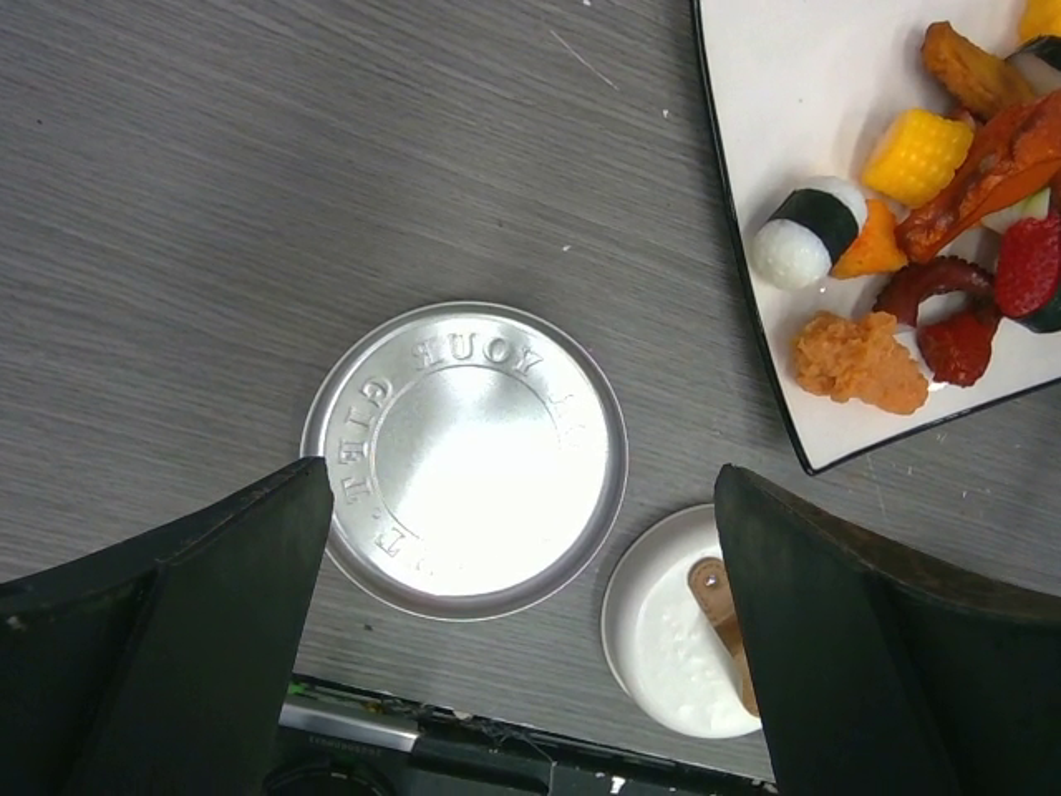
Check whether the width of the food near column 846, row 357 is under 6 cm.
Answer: Yes.
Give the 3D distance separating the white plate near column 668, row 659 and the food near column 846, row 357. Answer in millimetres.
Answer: 148 mm.
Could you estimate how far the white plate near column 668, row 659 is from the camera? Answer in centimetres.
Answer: 28.5 cm.
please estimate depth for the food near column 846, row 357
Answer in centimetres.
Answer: 25.5 cm.
